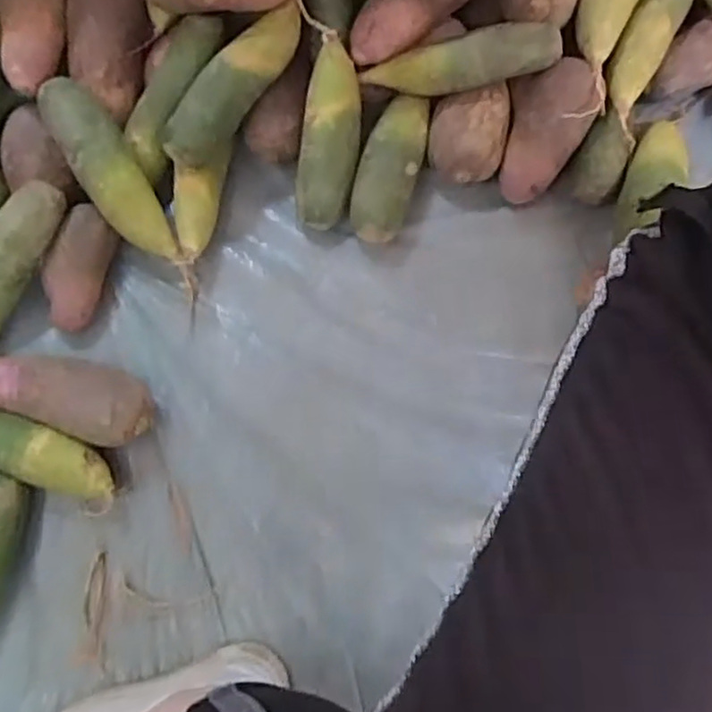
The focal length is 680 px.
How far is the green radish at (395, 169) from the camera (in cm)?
69.8
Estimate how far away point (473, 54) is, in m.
0.657
